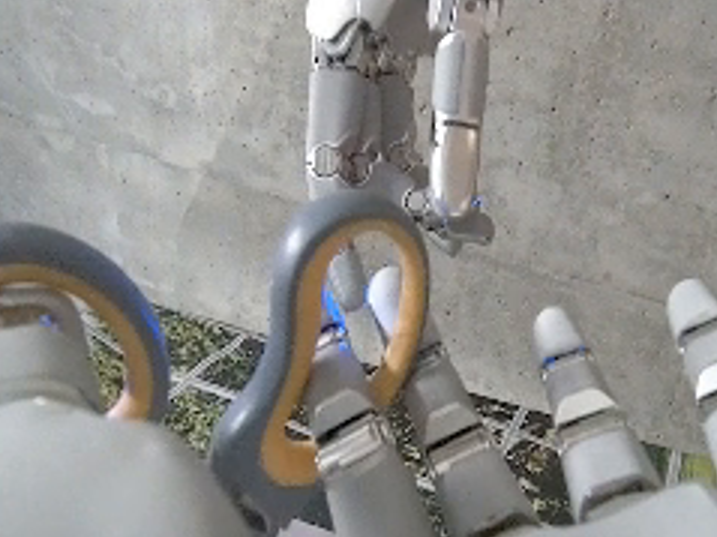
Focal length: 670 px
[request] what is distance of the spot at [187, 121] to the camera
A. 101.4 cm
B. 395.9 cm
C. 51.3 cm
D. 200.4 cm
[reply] A
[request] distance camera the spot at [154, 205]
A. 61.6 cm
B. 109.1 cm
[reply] B
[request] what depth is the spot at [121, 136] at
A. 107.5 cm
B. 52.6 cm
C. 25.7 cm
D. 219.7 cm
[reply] A
